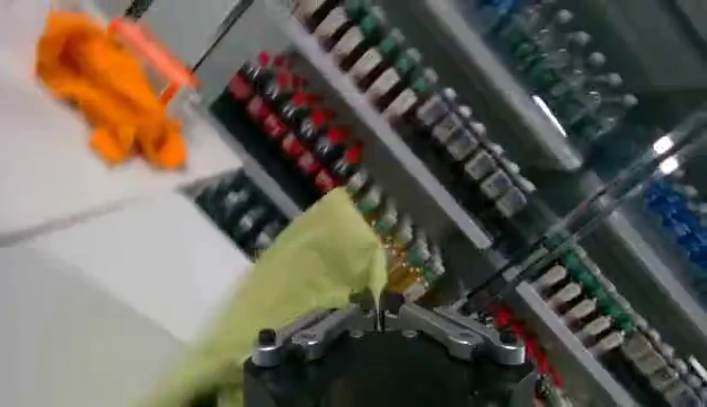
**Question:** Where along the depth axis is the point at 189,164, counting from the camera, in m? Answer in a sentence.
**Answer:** The point at 189,164 has a depth from the camera of 0.650m.

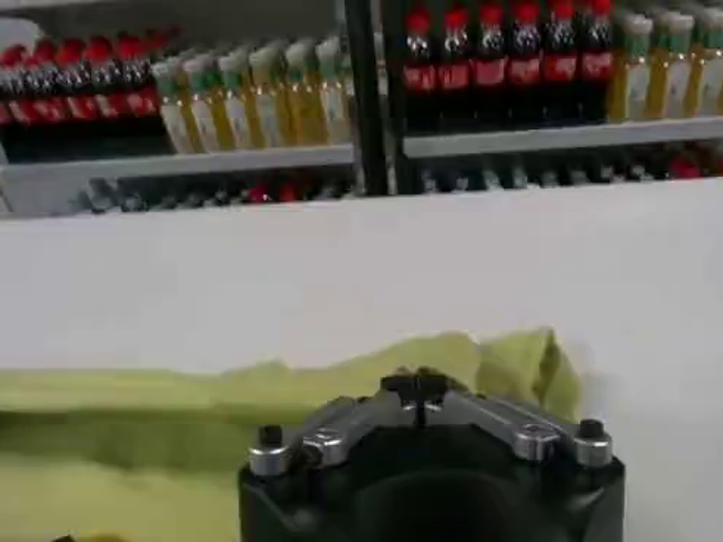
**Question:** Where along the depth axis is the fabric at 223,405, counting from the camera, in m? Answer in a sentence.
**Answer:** The fabric at 223,405 has a depth from the camera of 0.296m.

